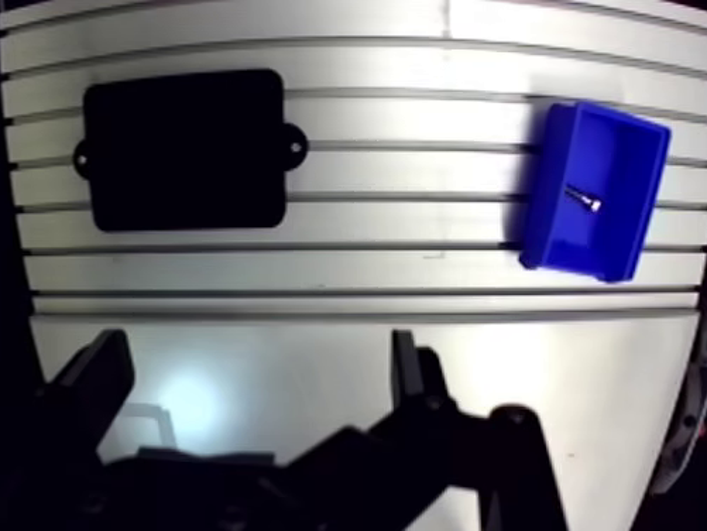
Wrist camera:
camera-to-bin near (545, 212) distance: 472 millimeters
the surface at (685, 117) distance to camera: 494 millimeters
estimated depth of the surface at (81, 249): 537 millimeters
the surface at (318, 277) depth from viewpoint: 547 millimeters
